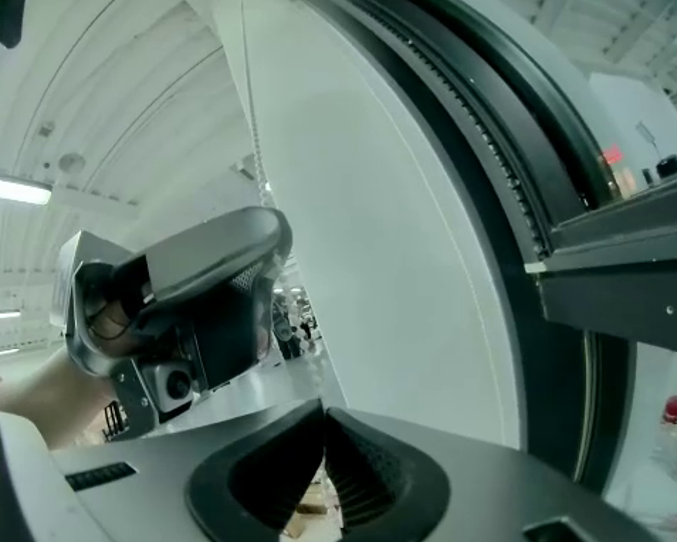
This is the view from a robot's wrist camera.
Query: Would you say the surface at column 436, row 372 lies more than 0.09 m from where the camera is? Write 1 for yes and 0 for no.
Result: 1
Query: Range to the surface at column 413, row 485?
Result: It's roughly 3.8 cm from the lens.
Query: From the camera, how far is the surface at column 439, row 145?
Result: Around 26.1 cm.
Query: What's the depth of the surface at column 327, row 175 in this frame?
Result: 31.6 cm, roughly.
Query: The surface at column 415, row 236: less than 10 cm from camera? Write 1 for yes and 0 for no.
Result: 0
